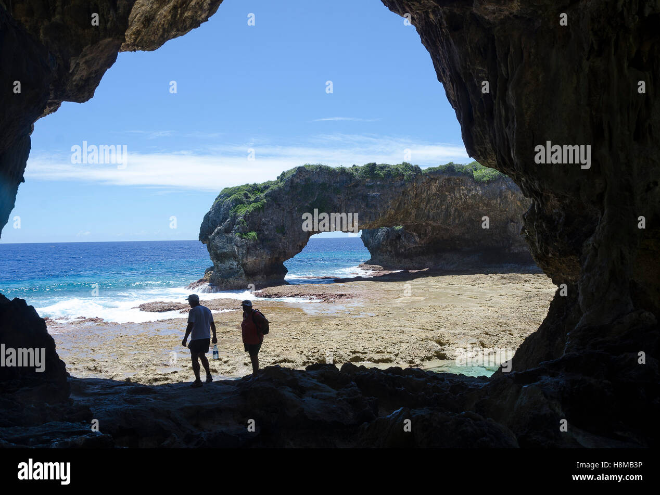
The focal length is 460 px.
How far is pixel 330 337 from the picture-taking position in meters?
16.0

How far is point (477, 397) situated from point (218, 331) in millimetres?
13292

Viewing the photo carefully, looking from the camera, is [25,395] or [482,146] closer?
[25,395]

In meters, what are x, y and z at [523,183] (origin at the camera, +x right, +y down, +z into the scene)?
(3.92, -1.29, 9.38)

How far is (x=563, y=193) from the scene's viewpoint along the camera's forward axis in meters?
7.68

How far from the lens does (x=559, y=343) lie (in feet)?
28.2

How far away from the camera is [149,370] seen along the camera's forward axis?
12.5m

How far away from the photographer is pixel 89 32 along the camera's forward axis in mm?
7707

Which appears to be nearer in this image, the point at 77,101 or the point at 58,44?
the point at 58,44

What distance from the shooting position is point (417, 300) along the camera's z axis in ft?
83.1

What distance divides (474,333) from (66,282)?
153ft

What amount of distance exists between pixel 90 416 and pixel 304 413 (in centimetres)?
271

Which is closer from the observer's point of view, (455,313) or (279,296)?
(455,313)

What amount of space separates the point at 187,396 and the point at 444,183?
1327 inches

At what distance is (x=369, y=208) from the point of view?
1467 inches

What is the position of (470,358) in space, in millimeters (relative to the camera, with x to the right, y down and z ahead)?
(3847, 3045, 12640)

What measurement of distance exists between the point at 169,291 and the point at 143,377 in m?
23.9

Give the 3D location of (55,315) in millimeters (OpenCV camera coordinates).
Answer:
(-14052, 3472, 23718)

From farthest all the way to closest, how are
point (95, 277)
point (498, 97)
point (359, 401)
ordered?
point (95, 277) > point (498, 97) > point (359, 401)

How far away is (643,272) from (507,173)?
13.1ft

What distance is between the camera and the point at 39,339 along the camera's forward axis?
7652mm

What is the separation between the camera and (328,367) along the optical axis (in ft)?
28.4

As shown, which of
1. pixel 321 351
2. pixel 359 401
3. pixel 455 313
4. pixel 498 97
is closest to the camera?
pixel 359 401
